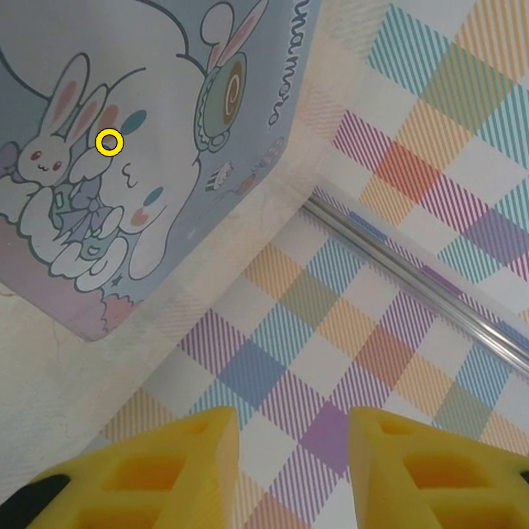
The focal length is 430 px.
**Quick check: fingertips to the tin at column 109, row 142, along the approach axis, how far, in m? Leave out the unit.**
0.034

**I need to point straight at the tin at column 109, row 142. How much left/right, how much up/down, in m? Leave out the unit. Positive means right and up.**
[-0.042, 0.054]

